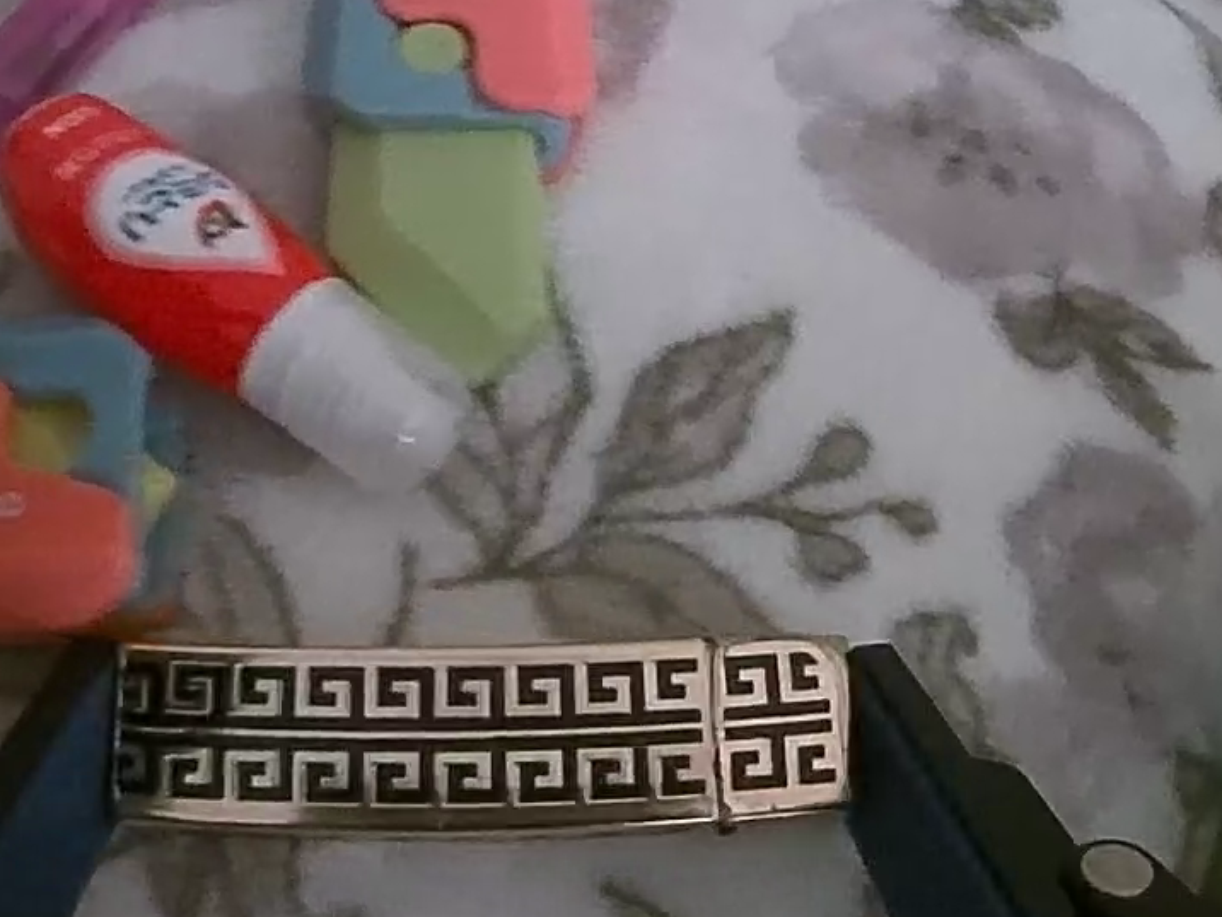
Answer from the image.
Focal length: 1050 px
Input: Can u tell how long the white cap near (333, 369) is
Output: 2.6 cm
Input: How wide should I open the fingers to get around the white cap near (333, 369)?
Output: 1.7 cm
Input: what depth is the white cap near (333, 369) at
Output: 12.2 cm
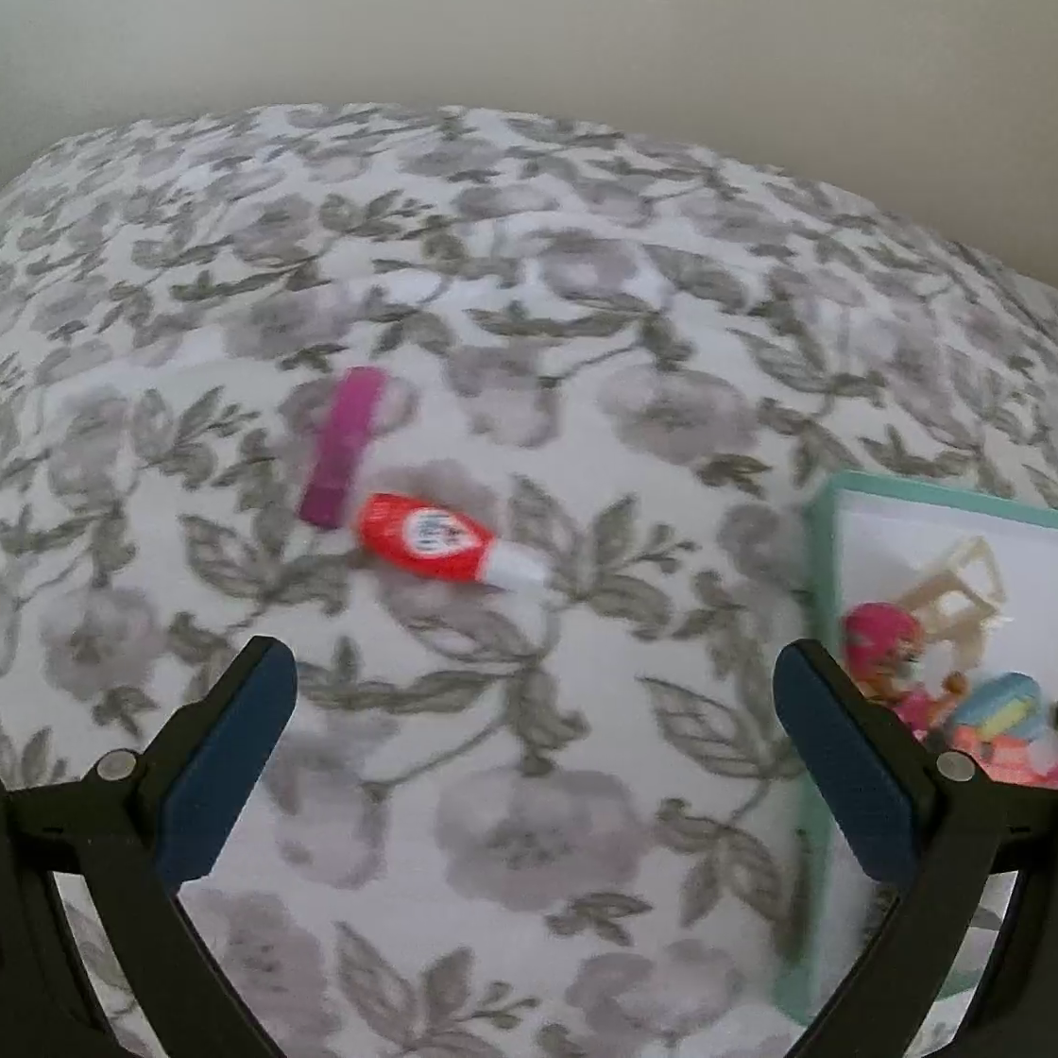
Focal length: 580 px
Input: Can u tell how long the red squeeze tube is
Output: 7.6 cm
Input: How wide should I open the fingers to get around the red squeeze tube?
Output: 2.5 cm
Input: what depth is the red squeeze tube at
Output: 21.5 cm
